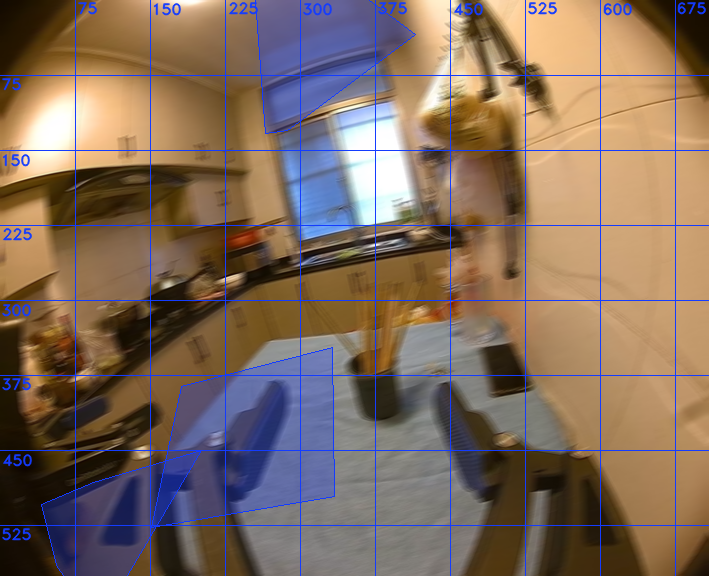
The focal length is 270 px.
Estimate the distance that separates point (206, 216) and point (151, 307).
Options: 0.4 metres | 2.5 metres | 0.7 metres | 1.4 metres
0.7 metres
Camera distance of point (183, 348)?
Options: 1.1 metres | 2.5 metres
1.1 metres
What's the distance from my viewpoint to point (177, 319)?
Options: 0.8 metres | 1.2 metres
1.2 metres
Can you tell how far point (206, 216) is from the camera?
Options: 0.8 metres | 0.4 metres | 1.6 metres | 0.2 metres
1.6 metres
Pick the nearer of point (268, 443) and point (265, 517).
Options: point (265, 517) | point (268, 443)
point (268, 443)
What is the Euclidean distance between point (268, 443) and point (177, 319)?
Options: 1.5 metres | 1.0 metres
1.5 metres
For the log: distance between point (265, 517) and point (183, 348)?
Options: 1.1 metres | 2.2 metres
1.1 metres
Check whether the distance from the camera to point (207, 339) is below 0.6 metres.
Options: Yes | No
No
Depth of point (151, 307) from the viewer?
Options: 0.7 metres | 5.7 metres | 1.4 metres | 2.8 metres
1.4 metres
